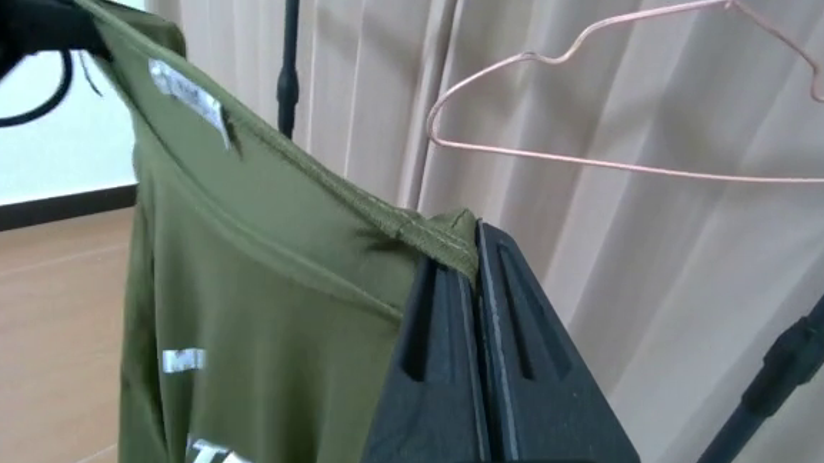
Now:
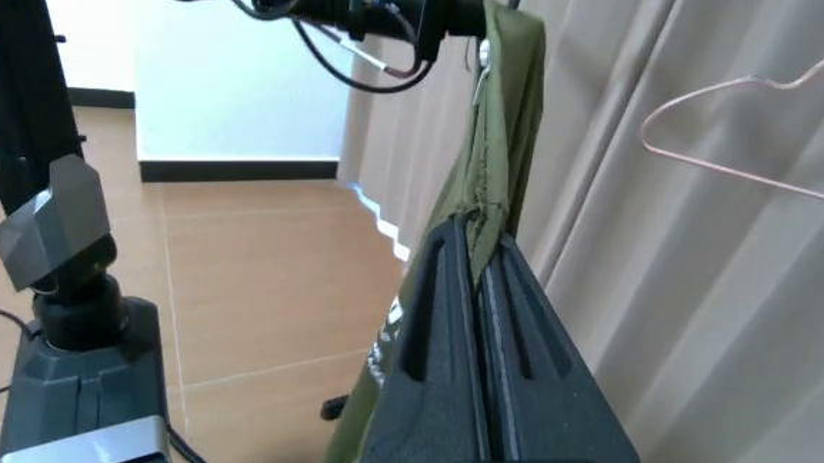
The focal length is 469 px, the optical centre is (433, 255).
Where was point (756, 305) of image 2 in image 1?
[594, 259]
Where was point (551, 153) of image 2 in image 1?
[379, 141]
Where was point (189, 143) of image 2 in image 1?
out of view
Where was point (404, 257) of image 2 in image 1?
hidden
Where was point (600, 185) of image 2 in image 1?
[432, 167]
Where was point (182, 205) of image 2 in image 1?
out of view
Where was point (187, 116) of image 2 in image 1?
out of view
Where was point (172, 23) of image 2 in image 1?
out of view
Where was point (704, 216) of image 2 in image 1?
[533, 184]
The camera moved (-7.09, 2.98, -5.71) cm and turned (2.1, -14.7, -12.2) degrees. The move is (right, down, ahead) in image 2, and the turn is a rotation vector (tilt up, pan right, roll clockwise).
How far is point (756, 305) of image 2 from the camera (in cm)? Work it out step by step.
Match in image 1: (594, 259)
Lens distortion: small
Without the rotation = (594, 259) rotated by (-2.1, 14.7, 12.2) degrees = (737, 331)
Parallax in y = 331 - 305 = 26 px
Pixels from centre = 331 - 255 = 76 px
Depth = (focal length * move down - pixels from centre * move ahead) / parallax = (469 * 2.98 - 76 * (-5.71)) / 26 = (1397.62 - (-433.96)) / 26 = 1831.58 / 26 = 70.4 cm
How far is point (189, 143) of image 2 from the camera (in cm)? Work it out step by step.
Match in image 1: out of view, so can't triangulate
Depth ≈ 170.1 cm
